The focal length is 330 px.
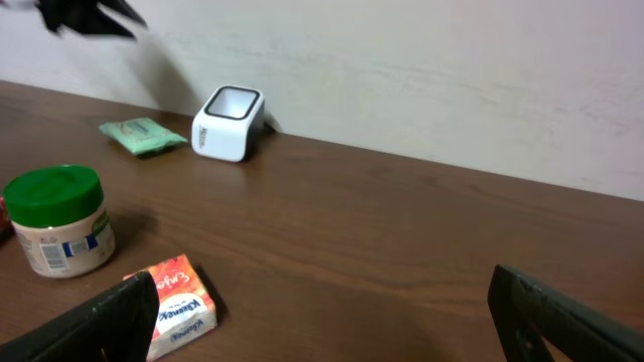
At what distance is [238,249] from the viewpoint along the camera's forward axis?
1.127 feet

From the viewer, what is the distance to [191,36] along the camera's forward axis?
23.20 inches

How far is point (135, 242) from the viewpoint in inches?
13.21

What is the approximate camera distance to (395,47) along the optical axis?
20.80 inches

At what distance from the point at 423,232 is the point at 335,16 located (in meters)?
0.365

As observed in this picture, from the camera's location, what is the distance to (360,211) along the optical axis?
431 mm

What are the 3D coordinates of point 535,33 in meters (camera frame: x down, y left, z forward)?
(-0.217, -0.322, 0.480)

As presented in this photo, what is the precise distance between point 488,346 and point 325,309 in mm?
142

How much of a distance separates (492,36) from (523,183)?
25.2cm

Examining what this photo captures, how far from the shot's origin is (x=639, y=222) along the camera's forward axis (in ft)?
1.608

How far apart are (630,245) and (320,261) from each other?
425 mm

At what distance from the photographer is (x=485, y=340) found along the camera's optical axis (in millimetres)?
282

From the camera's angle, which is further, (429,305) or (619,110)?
(619,110)

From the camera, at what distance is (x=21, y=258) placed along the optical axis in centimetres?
30.1

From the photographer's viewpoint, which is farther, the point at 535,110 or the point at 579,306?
the point at 535,110

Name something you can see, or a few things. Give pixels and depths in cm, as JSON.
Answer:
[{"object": "jar", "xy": [55, 221], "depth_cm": 25.4}, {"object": "tissue pack", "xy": [177, 301], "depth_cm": 24.4}]

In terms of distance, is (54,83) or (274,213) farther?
(54,83)

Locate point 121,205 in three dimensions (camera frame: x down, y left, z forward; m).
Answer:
(0.031, 0.235, 0.385)
